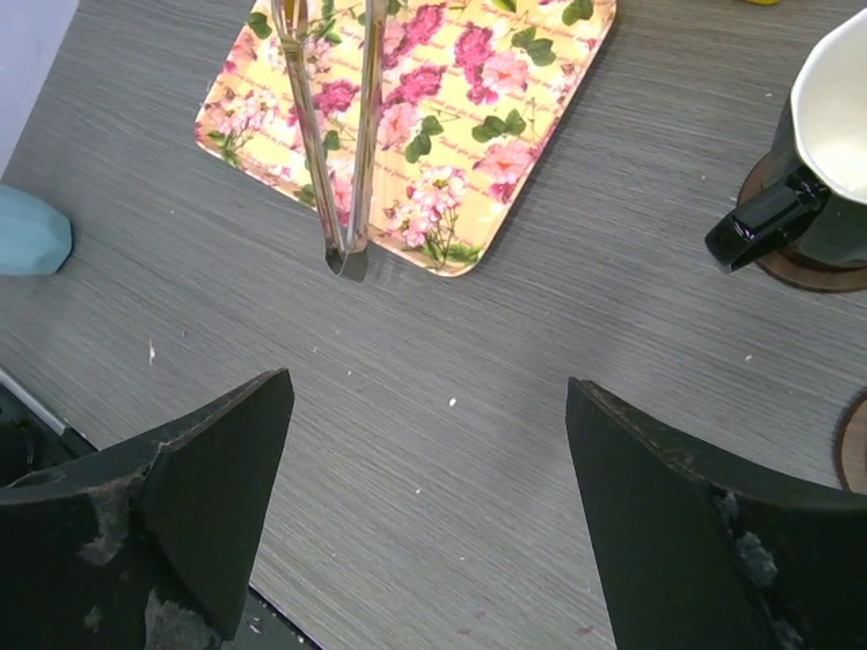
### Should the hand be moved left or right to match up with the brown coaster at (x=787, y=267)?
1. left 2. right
2.

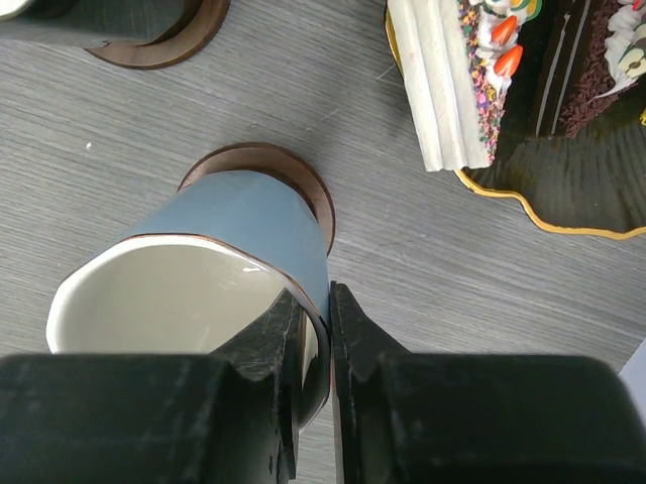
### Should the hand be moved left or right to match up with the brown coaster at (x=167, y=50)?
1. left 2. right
1.

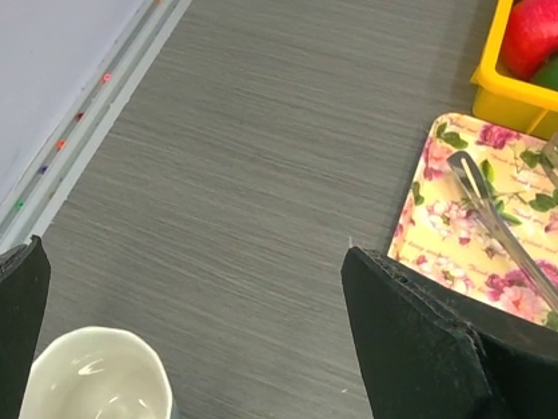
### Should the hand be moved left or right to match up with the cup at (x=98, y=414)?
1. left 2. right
1.

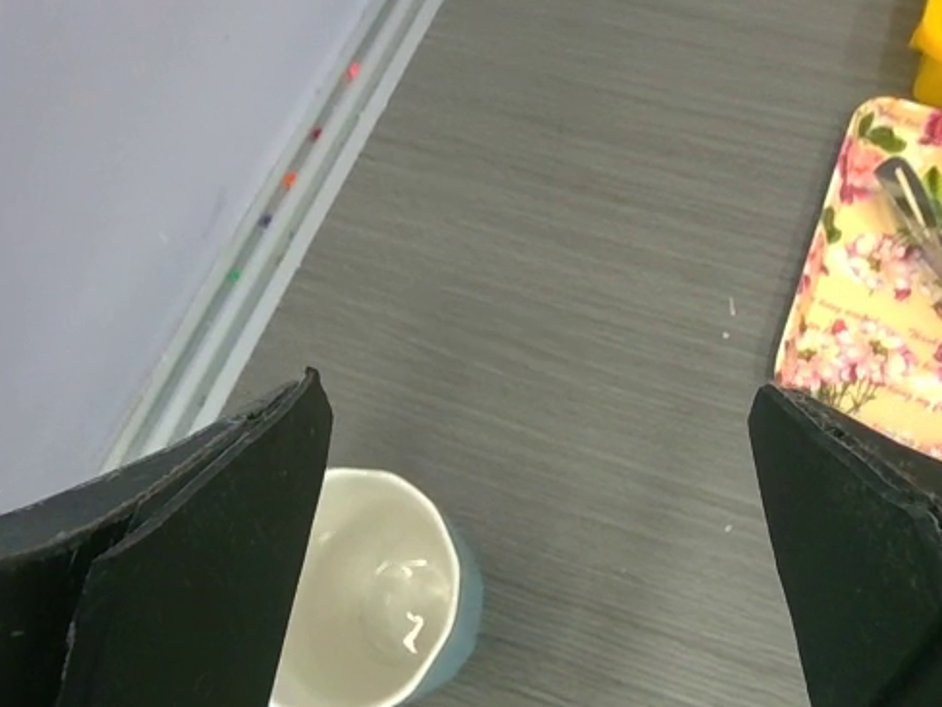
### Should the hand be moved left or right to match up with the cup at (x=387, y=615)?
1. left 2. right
1.

